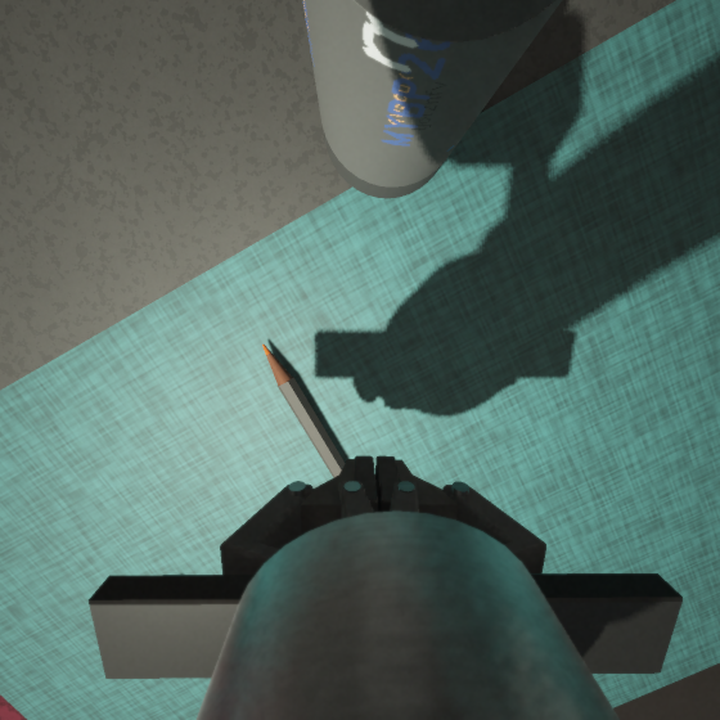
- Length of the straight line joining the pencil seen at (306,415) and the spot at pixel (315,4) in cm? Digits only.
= 12.8
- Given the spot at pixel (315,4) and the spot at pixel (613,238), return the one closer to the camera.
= spot at pixel (315,4)
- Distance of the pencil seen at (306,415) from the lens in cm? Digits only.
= 14.6
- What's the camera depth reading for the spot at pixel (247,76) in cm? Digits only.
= 12.6
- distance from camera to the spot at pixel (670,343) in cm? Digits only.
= 15.4
